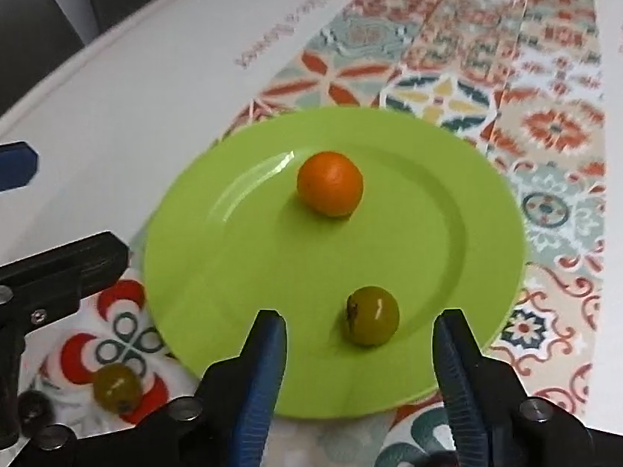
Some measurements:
Tell me which is smaller in real life, the oval orange fruit at column 330, row 184 or the green plate at column 234, row 245. the oval orange fruit
Would a person carrying the oval orange fruit at column 330, row 184 over to the green plate at column 234, row 245 have to move it toward the right or the left side of the photo? left
